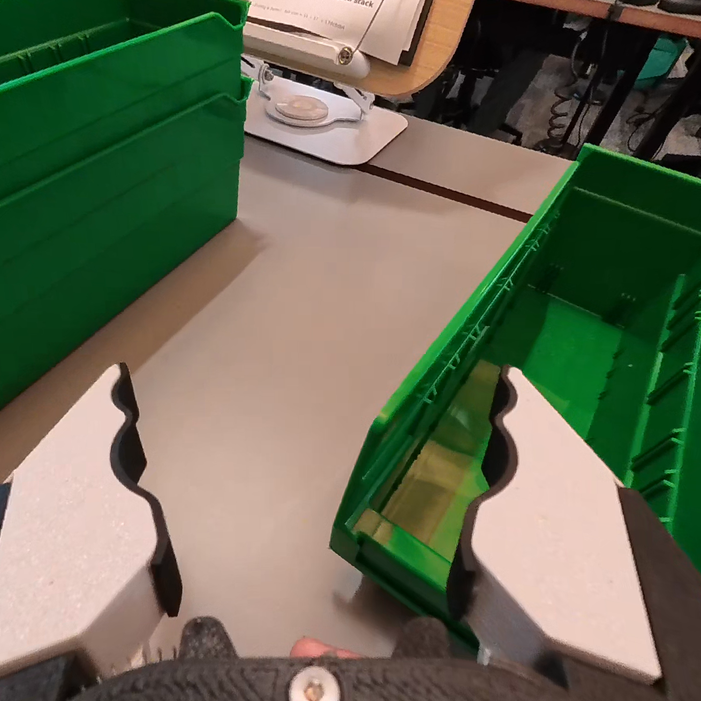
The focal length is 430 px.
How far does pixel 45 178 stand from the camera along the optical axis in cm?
19.4

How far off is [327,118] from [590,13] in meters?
1.185

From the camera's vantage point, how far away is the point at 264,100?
0.555 meters

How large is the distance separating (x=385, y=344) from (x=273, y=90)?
1.391 ft

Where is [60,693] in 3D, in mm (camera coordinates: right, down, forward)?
(-36, 42, 46)

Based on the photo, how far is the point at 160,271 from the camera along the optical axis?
0.306m

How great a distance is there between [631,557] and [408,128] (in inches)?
22.85

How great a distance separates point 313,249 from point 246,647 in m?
0.288

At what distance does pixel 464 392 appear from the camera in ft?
0.923

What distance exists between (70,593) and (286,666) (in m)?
0.035

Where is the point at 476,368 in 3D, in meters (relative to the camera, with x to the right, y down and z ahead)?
(0.082, 0.015, 0.297)

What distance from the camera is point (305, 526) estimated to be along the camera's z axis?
20.6 centimetres

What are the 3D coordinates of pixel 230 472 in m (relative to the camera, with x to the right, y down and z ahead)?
(-0.065, 0.066, 0.219)

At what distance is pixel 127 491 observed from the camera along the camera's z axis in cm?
7.6

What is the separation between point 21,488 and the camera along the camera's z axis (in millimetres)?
74

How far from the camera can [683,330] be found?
24.8 centimetres

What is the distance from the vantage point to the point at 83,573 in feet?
0.197

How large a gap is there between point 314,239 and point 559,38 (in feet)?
4.872
